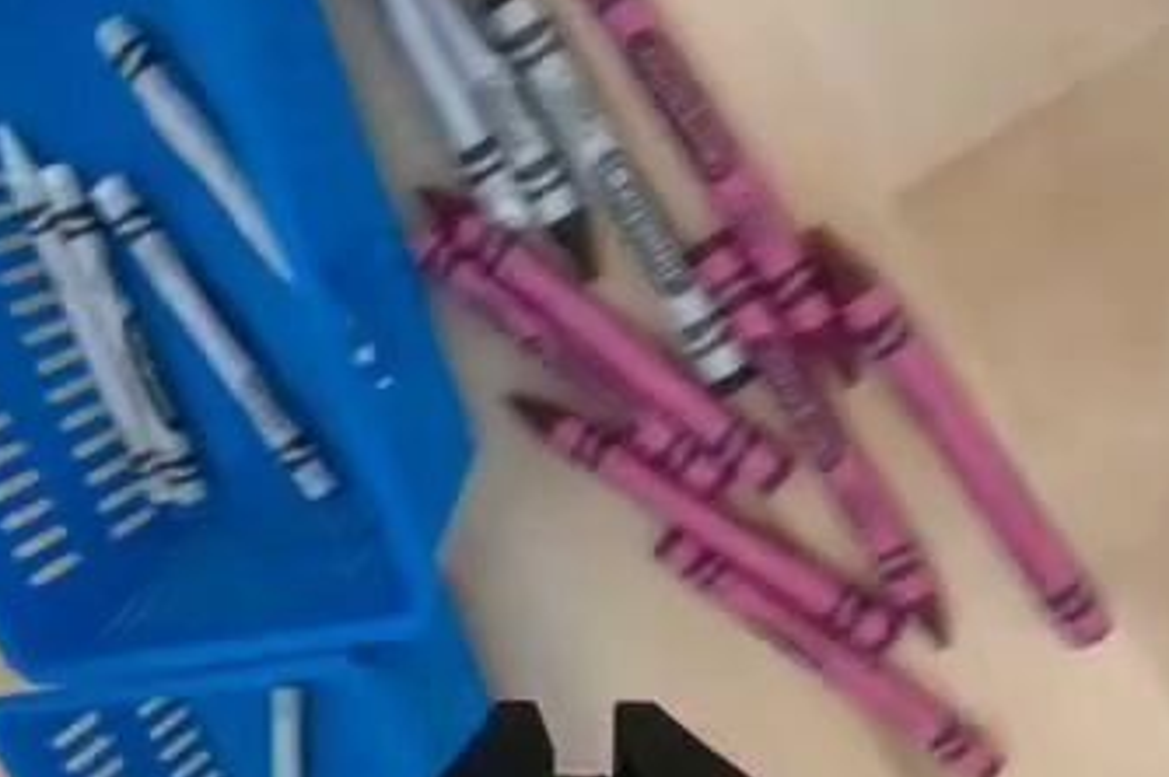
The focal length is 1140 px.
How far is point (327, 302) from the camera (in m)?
0.185
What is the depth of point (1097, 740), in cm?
22.2
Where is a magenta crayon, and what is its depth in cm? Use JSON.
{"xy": [901, 355], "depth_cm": 20.0}
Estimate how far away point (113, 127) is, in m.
0.246
